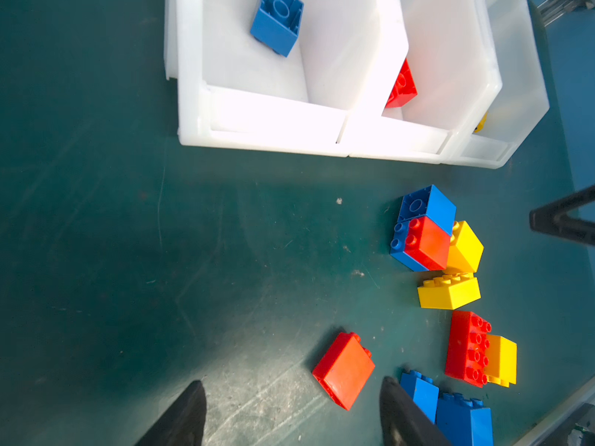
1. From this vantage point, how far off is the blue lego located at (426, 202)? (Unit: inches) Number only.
9
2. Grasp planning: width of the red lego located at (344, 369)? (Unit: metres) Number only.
0.04
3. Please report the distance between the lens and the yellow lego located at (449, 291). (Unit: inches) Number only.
9
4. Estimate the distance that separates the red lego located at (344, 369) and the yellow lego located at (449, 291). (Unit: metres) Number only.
0.12
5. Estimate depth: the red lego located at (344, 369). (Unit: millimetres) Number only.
180
